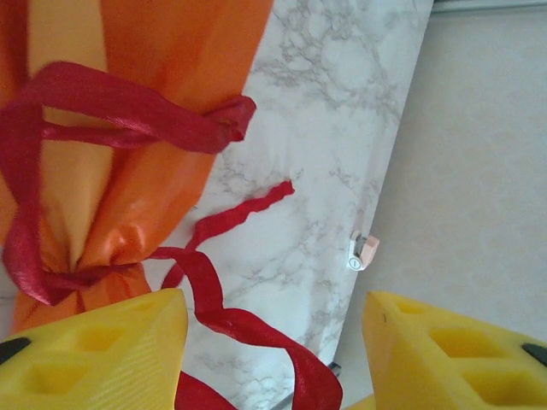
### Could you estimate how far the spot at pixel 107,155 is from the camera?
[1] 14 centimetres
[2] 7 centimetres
[1]

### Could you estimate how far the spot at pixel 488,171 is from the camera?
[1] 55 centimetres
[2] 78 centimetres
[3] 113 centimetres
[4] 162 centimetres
[1]

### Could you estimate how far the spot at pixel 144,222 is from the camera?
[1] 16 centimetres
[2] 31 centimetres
[1]

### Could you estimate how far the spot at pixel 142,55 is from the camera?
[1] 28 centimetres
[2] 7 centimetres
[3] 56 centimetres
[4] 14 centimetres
[4]

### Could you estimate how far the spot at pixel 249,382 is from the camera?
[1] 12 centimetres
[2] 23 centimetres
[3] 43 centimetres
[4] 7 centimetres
[3]

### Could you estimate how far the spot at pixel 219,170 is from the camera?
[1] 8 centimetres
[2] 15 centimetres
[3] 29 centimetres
[3]

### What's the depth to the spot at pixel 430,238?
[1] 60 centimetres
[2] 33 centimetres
[1]

